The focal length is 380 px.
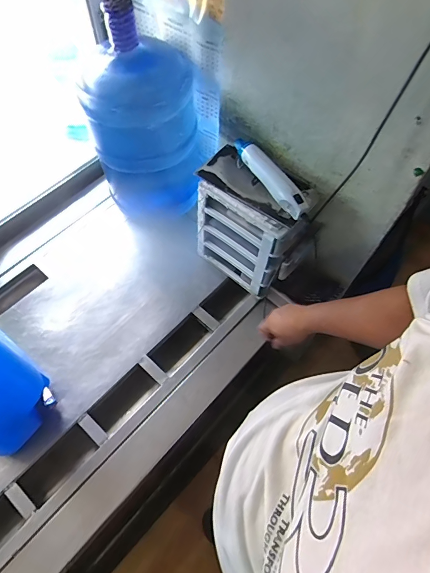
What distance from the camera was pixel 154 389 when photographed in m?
0.880

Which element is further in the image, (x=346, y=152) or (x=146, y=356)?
(x=146, y=356)

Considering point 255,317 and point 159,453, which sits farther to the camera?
point 255,317

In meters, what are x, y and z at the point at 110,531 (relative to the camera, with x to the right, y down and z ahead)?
(-0.359, 0.840, 1.303)

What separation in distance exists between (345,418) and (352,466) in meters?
0.042

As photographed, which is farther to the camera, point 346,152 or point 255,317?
point 255,317

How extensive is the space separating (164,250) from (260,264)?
30.5cm

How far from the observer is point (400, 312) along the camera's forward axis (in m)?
0.515

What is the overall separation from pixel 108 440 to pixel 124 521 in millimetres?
712

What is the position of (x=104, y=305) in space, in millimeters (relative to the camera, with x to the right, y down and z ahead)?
(-281, 47, 970)

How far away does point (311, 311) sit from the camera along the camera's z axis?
2.126 feet

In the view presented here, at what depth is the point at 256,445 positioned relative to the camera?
43.2 centimetres

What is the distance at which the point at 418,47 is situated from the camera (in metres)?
0.646

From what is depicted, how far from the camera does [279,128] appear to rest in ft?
2.518

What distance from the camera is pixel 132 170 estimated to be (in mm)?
948

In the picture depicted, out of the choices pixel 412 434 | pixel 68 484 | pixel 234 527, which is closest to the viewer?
pixel 412 434

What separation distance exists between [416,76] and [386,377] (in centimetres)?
44.7

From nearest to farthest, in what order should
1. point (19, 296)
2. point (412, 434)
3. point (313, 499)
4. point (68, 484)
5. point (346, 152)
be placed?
point (412, 434) → point (313, 499) → point (346, 152) → point (68, 484) → point (19, 296)

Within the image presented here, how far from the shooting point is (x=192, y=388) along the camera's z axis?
84.5 centimetres

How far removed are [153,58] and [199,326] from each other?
62.0 cm

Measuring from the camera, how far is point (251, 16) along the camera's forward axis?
27.33 inches

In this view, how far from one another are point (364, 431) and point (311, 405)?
136mm

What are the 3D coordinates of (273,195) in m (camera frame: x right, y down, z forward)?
(0.119, -0.187, 0.777)
